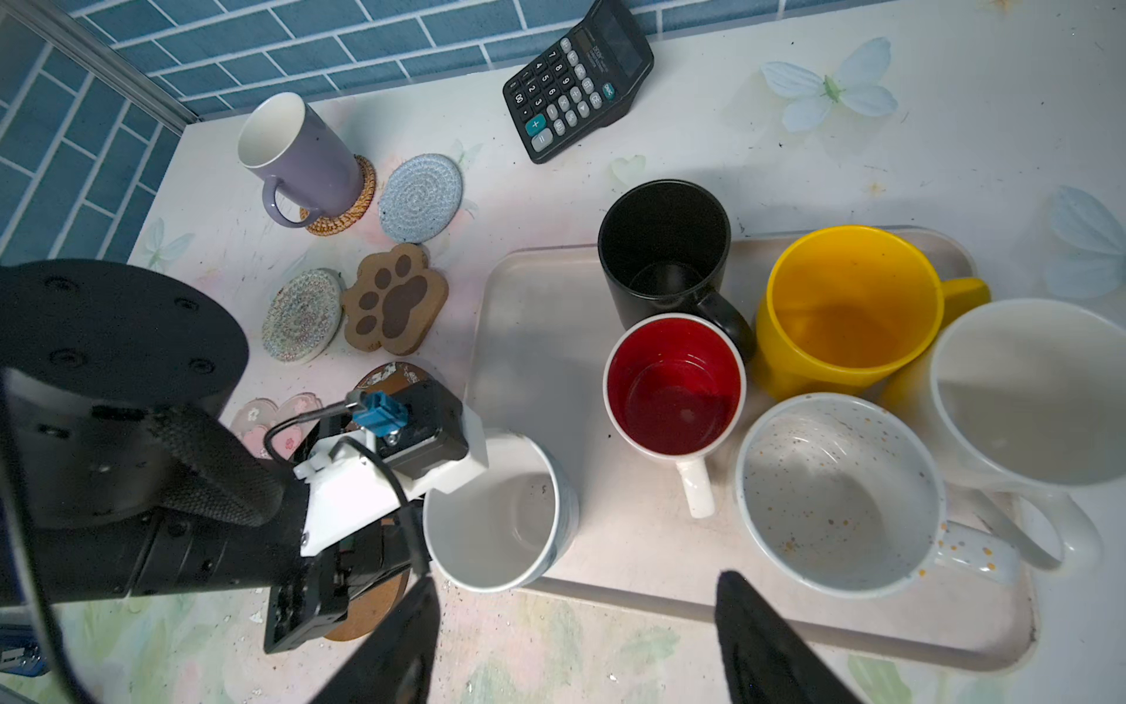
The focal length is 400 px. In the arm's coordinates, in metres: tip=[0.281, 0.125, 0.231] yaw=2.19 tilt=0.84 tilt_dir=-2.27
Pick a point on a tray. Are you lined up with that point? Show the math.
Tray: pixel (647, 558)
Going straight down, the gripper lands at: (648, 540)
Offset right in the image ~ -0.002 m
Offset up in the image ~ -0.011 m
Image right, in the arm's axes = (cos(yaw), sin(yaw)) = (cos(2.19), sin(2.19)) = (-0.580, 0.814)
Image up, in the arm's axes = (-sin(yaw), cos(yaw)) = (-0.814, -0.580)
Move = offset right * image right + offset up * image up = -0.002 * (-0.580, 0.814) + (-0.011) * (-0.814, -0.580) = (0.010, 0.005) m
Goal = tip + move = (0.281, 0.125) + (0.010, 0.005) = (0.291, 0.130) m
Length of the move = sqrt(0.010**2 + 0.005**2) = 0.011 m
Lined up (within 0.02 m)? 0.011 < 0.02, so yes
